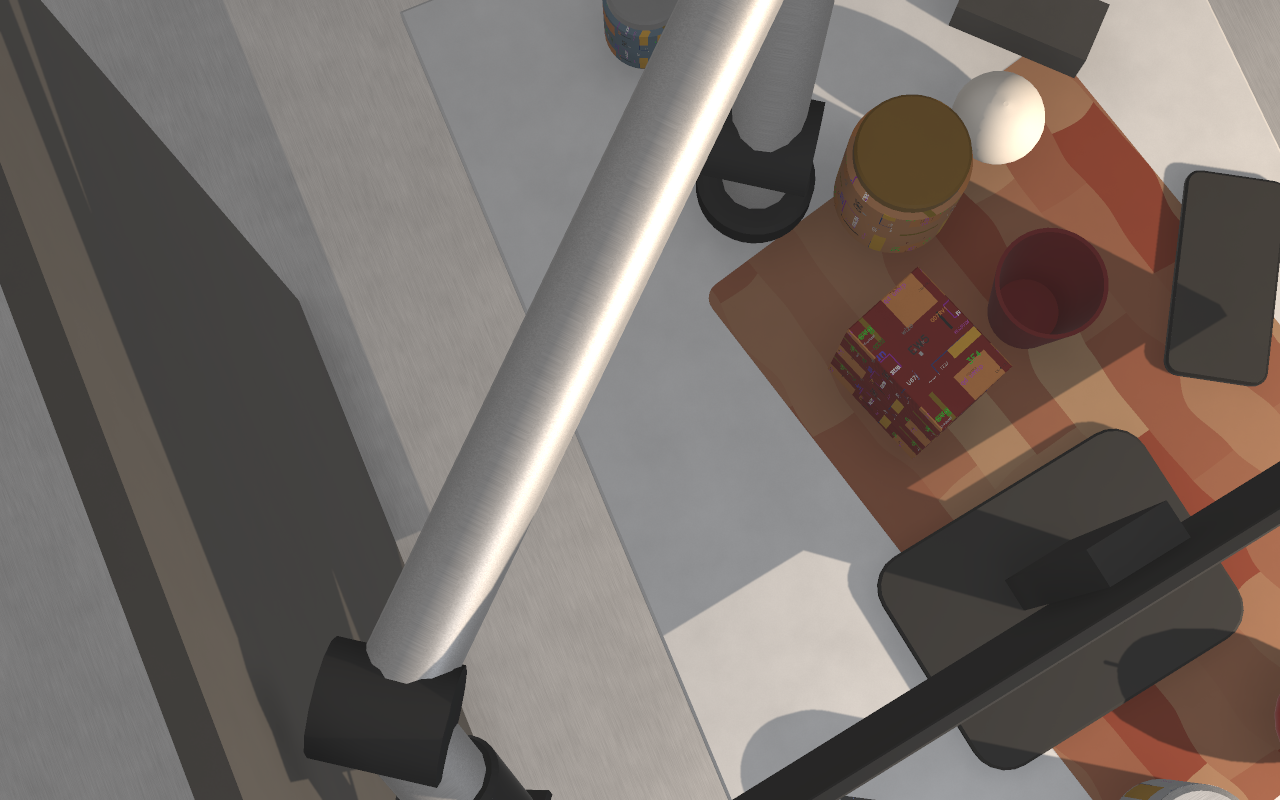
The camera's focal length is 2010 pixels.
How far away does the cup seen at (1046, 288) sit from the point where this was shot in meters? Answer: 1.5 m
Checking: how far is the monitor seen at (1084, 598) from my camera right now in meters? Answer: 1.2 m
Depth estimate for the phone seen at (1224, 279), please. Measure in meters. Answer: 1.5 m
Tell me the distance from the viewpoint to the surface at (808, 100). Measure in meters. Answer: 1.3 m
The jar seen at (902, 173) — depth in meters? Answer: 1.3 m
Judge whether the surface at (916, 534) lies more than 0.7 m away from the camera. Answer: yes
